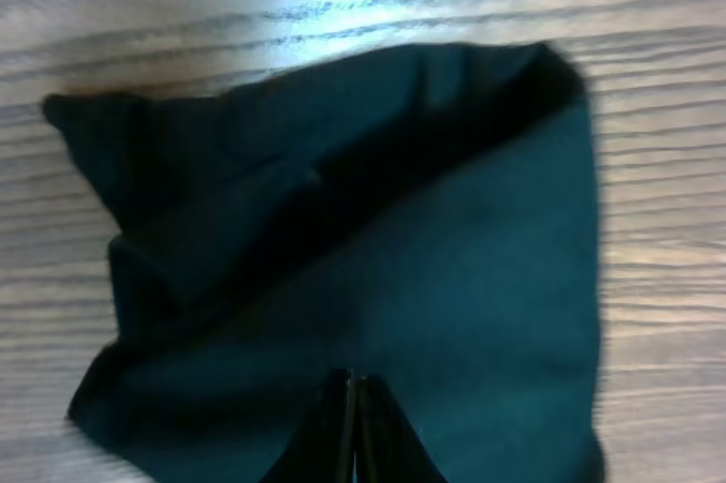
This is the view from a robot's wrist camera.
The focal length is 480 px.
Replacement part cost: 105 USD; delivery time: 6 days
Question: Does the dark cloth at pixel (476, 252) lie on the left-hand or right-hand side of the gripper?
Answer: right

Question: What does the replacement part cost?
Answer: The replacement part costs 105 USD.

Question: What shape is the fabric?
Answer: Irregular, with a folded-over top

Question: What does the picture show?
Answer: A crumpled dark teal cloth lies on a wood-grain surface, with dark gripper fingertips at the bottom edge.

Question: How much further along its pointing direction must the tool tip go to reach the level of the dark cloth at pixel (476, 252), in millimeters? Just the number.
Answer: 103

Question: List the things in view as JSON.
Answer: ["dark teal cloth", "wood-grain surface", "dark gripper fingers"]

